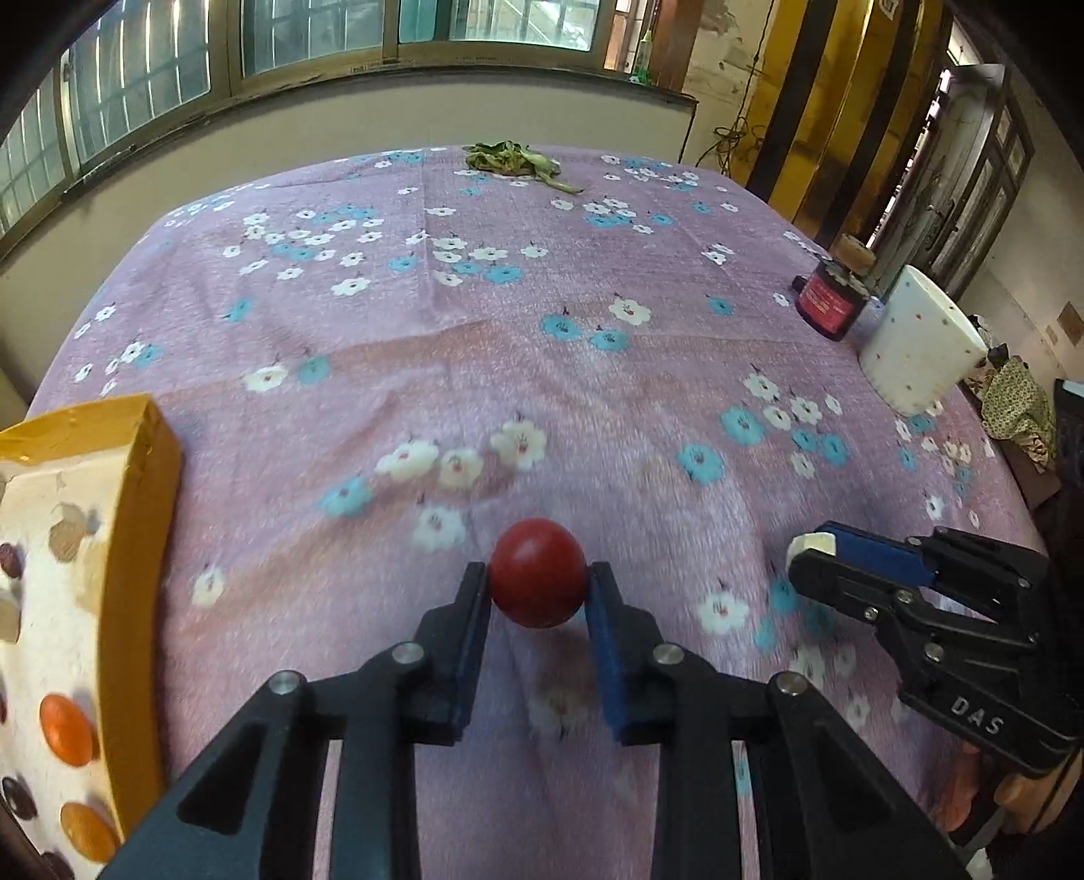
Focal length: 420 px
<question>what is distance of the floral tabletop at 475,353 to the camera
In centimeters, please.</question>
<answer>about 20.6 centimeters</answer>
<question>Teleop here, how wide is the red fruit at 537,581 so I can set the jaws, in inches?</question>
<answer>about 1.0 inches</answer>
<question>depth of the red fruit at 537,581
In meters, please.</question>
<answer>about 0.106 meters</answer>
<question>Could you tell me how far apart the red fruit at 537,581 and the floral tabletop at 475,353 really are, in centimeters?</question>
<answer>about 13.7 centimeters</answer>
